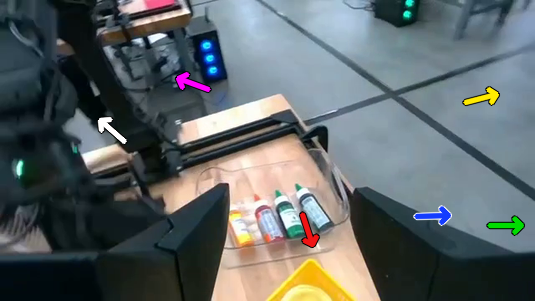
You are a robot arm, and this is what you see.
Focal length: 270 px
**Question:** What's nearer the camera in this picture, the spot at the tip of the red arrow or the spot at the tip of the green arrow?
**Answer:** spot at the tip of the red arrow

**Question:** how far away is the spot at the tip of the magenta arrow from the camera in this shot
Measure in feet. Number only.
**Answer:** 7.8

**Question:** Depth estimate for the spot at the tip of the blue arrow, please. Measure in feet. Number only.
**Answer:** 4.6

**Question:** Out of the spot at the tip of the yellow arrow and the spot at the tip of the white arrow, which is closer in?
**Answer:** spot at the tip of the yellow arrow

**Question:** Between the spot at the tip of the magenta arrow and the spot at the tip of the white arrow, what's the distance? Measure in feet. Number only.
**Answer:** 2.7

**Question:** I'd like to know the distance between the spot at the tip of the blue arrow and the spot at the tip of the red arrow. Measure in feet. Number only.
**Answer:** 4.2

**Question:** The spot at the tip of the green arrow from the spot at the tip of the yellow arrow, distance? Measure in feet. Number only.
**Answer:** 3.9

